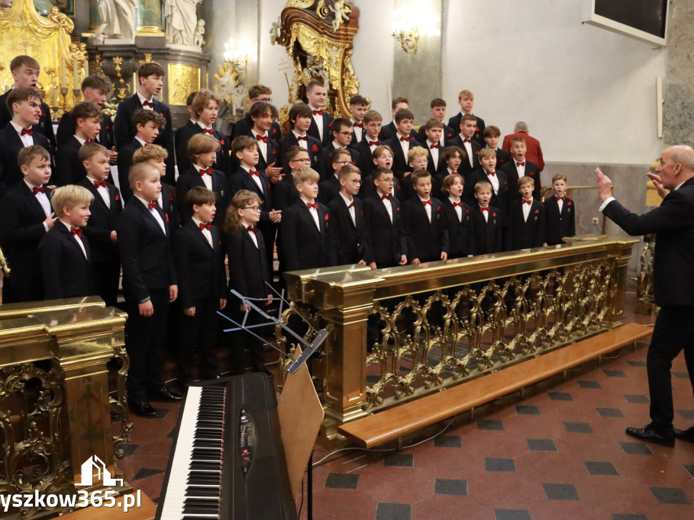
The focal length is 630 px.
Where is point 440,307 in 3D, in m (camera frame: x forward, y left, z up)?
(5.82, -0.87, -0.44)

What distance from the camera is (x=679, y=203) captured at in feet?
11.9

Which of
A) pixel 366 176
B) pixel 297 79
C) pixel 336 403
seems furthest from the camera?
pixel 297 79

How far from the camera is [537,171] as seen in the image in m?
7.00

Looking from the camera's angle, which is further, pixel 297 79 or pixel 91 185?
pixel 297 79

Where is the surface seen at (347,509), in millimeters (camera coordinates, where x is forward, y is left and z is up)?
(3062, -1, -1210)

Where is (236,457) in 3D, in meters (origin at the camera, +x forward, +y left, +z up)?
(1.88, 0.33, -0.58)

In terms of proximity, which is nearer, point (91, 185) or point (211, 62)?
point (91, 185)

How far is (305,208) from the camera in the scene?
4.75m

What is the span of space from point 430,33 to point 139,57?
278 inches

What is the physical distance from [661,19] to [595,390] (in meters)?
5.46

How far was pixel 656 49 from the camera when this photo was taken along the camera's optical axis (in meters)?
8.20

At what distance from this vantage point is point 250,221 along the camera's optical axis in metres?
4.37

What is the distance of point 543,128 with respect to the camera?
9.62m

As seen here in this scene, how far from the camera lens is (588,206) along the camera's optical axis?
30.2 ft

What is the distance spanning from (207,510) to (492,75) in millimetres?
9658

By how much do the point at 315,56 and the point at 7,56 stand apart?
689 centimetres

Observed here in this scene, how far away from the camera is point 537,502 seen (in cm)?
314

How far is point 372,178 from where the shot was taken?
19.0ft

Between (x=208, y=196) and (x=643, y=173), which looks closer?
(x=208, y=196)

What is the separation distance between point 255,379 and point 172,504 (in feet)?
2.64

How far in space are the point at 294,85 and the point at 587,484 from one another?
405 inches

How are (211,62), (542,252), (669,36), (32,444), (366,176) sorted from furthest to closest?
1. (211,62)
2. (669,36)
3. (366,176)
4. (542,252)
5. (32,444)
